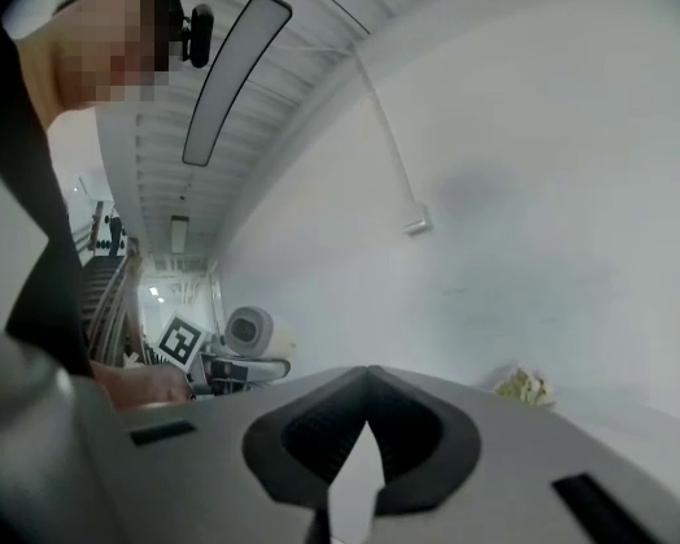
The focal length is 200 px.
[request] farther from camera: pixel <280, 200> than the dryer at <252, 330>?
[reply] yes
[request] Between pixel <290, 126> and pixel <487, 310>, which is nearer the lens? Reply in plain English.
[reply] Pixel <487, 310>, I think.
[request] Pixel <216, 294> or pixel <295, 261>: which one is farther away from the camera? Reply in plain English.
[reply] Pixel <216, 294>, I'd say.
